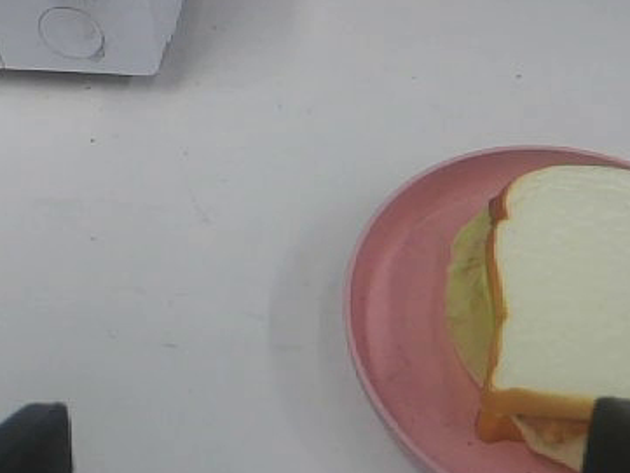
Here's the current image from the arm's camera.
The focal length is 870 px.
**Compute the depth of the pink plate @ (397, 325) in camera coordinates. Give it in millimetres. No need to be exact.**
425 millimeters

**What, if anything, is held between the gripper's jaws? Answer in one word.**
Nothing

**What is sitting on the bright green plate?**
The plate is actually pink, and it has a sandwich on it.

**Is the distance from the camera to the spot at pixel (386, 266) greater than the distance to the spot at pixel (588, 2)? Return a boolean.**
false

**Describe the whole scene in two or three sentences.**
A sandwich made with white bread and a green leafy layer sits on a round pink plate at the right side of a white surface. Part of a light grey object with a circular mark shows in the top left corner. Dark gripper tips are visible in the two bottom corners.

